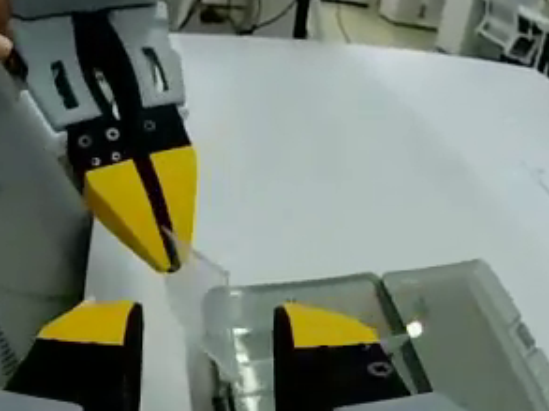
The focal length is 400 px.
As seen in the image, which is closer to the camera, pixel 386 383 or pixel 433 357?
pixel 386 383

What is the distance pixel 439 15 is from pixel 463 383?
5.048 m

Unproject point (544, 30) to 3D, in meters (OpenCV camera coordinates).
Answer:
(2.386, -1.290, 2.568)

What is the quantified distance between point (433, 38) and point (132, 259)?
4.719m

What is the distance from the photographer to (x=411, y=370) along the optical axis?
0.220 m

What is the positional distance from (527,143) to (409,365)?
534mm

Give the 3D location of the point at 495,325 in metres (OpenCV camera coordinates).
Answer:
(0.173, 0.100, 0.265)

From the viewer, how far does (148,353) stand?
23.8cm

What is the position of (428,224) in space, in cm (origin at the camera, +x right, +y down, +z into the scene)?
(15.7, 2.4, 38.6)

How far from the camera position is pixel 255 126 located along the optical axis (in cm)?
47.8

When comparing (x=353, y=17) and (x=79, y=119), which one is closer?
(x=79, y=119)

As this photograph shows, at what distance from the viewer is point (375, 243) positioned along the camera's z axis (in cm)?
35.6

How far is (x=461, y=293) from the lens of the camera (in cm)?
28.5

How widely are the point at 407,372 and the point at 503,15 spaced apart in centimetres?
372.2

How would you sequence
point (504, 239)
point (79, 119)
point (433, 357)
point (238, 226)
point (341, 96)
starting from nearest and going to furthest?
point (79, 119) → point (433, 357) → point (238, 226) → point (504, 239) → point (341, 96)

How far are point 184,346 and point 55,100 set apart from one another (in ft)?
0.583

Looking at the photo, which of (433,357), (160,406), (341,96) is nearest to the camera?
(160,406)

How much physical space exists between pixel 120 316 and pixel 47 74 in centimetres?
11.0

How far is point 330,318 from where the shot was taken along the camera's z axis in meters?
0.106

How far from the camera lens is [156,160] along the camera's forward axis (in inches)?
6.14

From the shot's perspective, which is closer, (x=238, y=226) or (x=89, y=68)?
(x=89, y=68)

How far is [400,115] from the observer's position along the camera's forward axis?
1.882ft

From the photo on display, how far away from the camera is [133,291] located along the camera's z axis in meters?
0.272
